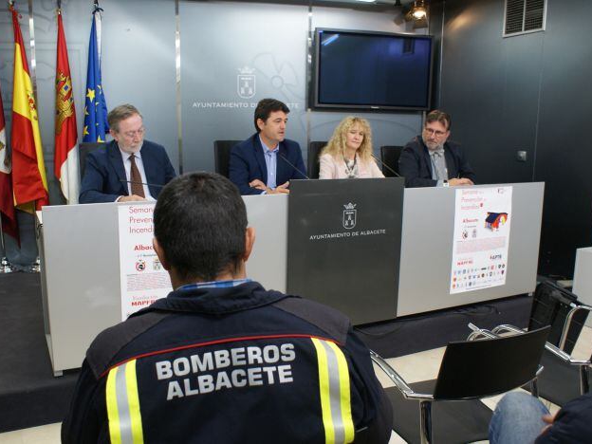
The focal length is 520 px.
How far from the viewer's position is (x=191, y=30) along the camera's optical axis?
15.5 feet

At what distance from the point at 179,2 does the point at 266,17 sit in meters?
0.82

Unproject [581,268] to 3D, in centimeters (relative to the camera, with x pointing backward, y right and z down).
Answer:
(-388, 207, 33)

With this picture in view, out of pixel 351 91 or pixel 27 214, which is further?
pixel 351 91

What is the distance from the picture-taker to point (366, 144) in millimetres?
3691

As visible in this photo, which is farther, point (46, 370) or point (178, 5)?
point (178, 5)

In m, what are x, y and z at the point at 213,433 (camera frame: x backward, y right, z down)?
(-0.79, -0.12, 0.32)

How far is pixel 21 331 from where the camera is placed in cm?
282

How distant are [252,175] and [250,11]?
7.29 ft

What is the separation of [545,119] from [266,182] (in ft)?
8.40

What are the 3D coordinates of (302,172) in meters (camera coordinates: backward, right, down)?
(-3.60, 0.04, -0.34)

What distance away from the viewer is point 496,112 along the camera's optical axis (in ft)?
16.3

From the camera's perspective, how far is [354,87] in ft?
17.4

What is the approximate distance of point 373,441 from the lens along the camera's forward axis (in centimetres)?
95

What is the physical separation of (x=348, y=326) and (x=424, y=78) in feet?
16.7

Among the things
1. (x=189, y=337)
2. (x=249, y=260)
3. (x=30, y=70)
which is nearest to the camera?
(x=189, y=337)

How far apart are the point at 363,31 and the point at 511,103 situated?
157 centimetres

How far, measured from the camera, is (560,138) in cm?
435

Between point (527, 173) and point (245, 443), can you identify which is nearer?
point (245, 443)

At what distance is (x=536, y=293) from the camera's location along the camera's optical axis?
2255 mm

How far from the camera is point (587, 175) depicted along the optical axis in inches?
164

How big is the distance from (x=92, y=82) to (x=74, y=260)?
2.56 m

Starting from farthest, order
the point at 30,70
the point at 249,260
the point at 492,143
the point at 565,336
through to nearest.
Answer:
the point at 492,143
the point at 30,70
the point at 249,260
the point at 565,336
